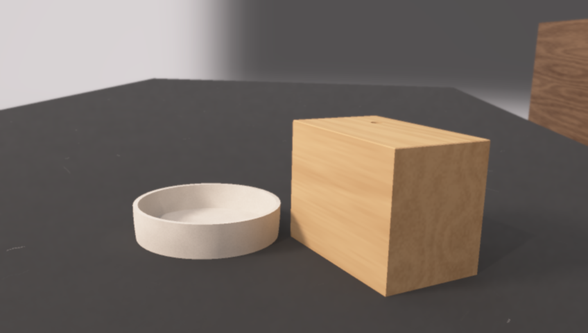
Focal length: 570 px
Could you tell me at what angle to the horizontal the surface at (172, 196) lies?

88 degrees.

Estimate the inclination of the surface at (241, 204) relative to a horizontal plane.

86 degrees.

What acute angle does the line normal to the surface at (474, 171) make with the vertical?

90 degrees.

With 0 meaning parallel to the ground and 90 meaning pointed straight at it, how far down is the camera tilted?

13 degrees.

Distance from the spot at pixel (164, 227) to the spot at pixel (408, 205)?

0.14 m.

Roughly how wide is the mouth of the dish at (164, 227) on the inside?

0.09 m.

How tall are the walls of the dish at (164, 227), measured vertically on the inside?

0.02 m.

